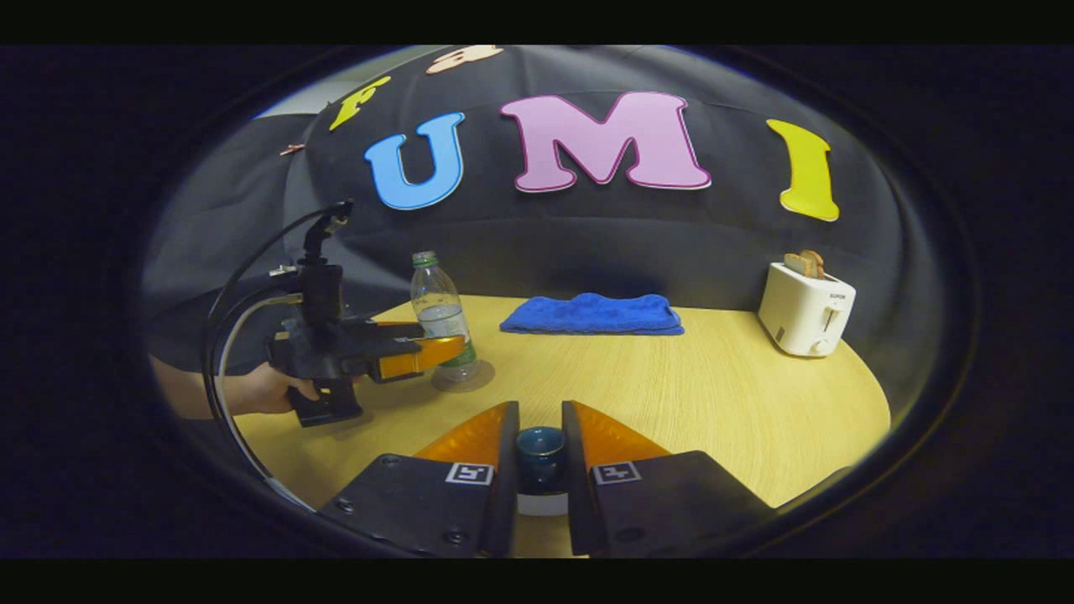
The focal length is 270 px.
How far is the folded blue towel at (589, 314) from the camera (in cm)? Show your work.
Real size: about 34.8 cm
Edges: (511, 314), (677, 314)
Apparent size = 677 - 511 = 166 px
Distance from the camera = focal length * real size / apparent size = 270 * 34.8 / 166 = 56.6 cm
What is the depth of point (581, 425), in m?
0.111
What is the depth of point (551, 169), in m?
0.476
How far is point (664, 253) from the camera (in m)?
0.508
